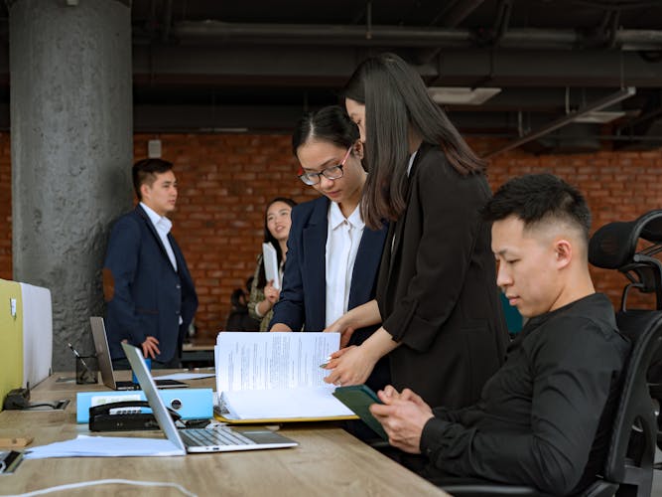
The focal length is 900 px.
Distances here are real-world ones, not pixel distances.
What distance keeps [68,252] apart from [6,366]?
1871 millimetres

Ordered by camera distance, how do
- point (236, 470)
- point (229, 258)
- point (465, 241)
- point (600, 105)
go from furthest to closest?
point (229, 258), point (600, 105), point (465, 241), point (236, 470)

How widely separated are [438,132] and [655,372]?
189 cm

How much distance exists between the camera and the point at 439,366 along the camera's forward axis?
2.08m

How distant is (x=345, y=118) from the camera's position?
8.38ft

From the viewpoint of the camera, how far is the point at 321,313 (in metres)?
2.54

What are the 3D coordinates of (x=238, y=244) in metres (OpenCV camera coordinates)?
(-1.08, -0.05, 10.57)

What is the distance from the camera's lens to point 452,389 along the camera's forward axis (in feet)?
6.82

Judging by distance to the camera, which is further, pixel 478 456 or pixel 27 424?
pixel 27 424

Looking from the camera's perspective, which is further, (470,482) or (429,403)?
(429,403)

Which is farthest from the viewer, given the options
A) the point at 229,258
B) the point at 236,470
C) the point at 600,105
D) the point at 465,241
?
the point at 229,258

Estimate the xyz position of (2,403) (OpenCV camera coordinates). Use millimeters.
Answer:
(-867, 407, 2380)

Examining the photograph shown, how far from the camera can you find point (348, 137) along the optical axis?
8.36 ft

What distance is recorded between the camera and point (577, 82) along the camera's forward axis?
8024 millimetres

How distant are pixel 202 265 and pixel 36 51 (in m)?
6.30

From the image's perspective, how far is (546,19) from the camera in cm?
808

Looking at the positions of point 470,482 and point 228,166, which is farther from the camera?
point 228,166

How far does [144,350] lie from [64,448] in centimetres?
254

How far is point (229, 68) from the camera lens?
7.57 m

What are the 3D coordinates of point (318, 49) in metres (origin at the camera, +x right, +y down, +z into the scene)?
(-0.11, -1.70, 7.67)

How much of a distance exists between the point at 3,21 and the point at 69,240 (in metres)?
3.37

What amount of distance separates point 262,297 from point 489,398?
3688mm

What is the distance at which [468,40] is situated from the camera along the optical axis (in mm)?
7075
